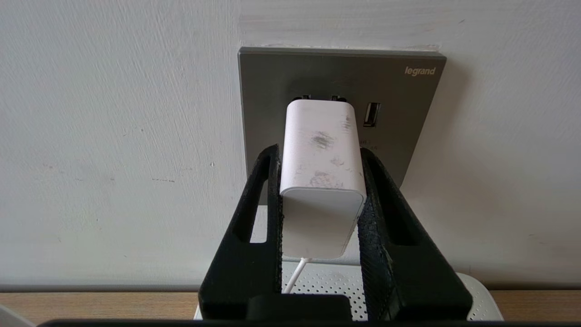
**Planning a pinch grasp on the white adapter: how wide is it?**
2.7 cm

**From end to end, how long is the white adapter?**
6.5 cm

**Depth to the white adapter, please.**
9.5 cm

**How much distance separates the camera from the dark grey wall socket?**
12.4 cm

